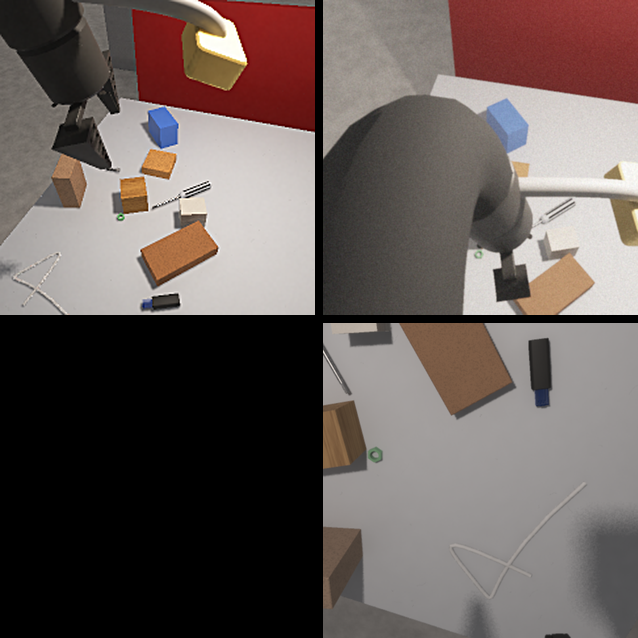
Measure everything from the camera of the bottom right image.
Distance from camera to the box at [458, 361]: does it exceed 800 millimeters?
no
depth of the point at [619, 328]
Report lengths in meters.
0.344 meters
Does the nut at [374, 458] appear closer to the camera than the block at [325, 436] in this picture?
no
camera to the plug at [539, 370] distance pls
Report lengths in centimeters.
34.5 centimeters
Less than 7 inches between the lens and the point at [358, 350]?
no
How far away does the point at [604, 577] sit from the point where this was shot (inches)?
17.0 inches
